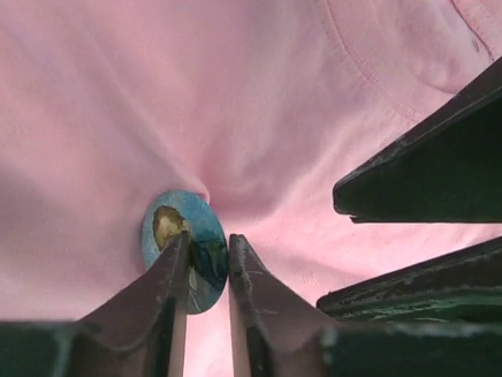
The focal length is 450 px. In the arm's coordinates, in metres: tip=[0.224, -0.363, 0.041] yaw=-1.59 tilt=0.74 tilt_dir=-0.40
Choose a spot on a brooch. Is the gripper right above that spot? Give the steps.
Brooch: pixel (199, 224)
Spot straight below the gripper: (208, 244)
Gap right in the picture ≈ -0.003 m
Gap up in the picture ≈ 0.007 m
Picture right, in the arm's axes = (cos(yaw), sin(yaw)) = (cos(-1.59), sin(-1.59)) = (-0.019, -1.000)
Picture up, in the arm's axes = (-sin(yaw), cos(yaw)) = (1.000, -0.019)
Move = gap right × picture right + gap up × picture up = -0.003 × (-0.019, -1.000) + 0.007 × (1.000, -0.019) = (0.007, 0.003) m
New position = tip + move = (0.224, -0.363) + (0.007, 0.003) = (0.231, -0.360) m
Length of the move = √(0.007² + 0.003²) = 0.008 m
Lined up (within 0.02 m)? 0.008 < 0.02, so yes
